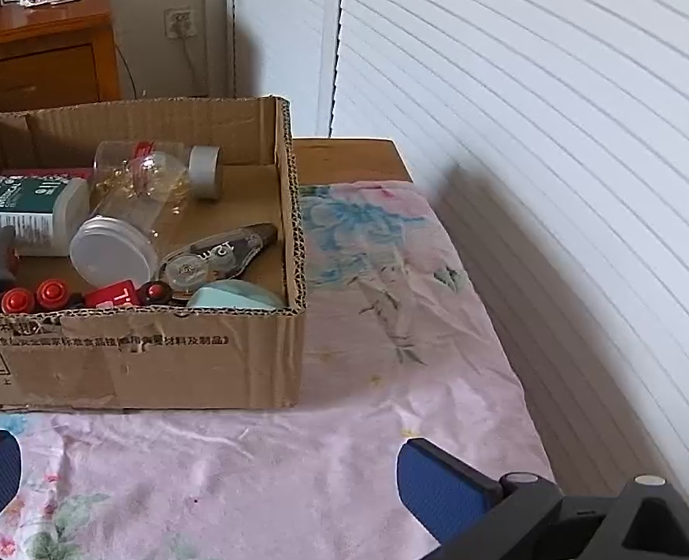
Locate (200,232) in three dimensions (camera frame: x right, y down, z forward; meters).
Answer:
(-0.100, -0.033, 0.401)

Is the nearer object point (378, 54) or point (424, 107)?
point (424, 107)

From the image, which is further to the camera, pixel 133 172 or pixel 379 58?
pixel 379 58

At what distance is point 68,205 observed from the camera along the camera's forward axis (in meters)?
0.34

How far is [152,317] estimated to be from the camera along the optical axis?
253mm

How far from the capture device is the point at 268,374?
0.29m

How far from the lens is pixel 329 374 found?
34.2 centimetres

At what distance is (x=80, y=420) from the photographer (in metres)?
0.29

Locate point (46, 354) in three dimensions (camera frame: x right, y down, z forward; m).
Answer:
(-0.145, 0.037, 0.260)

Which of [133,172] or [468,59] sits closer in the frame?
[133,172]

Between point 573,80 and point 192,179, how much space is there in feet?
1.01

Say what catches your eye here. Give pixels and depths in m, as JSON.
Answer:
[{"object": "white medicine bottle", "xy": [17, 213], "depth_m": 0.329}, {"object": "open cardboard box", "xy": [88, 365], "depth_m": 0.270}, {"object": "correction tape", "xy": [215, 252], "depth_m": 0.361}, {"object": "wooden nightstand", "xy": [11, 63], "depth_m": 0.983}, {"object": "pink floral cloth", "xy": [388, 330], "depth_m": 0.370}, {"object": "white lid", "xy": [117, 243], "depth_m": 0.313}]

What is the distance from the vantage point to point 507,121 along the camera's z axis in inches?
20.52

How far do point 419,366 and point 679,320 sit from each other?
0.20 meters

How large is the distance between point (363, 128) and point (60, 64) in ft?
2.20

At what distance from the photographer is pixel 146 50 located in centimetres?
146.5

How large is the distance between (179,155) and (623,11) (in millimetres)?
346

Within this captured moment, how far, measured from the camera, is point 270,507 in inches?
10.78
